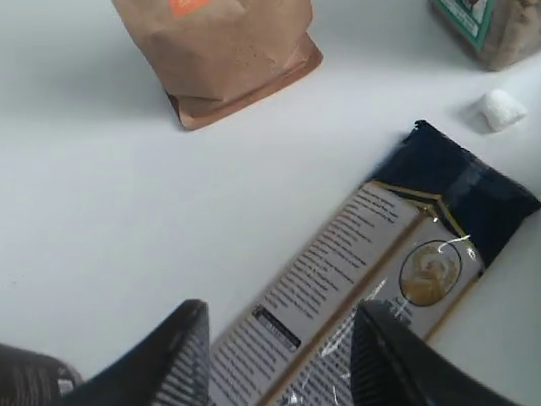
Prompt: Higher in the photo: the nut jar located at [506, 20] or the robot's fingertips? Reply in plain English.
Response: In the photo, the nut jar located at [506, 20] appears higher than the robot's fingertips.

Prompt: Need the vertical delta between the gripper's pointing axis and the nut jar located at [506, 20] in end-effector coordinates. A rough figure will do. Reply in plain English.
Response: Go 8 centimeters up.

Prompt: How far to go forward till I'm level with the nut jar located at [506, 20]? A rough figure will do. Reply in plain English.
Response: Approx. 26 centimeters.

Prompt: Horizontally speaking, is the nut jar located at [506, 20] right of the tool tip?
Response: Yes

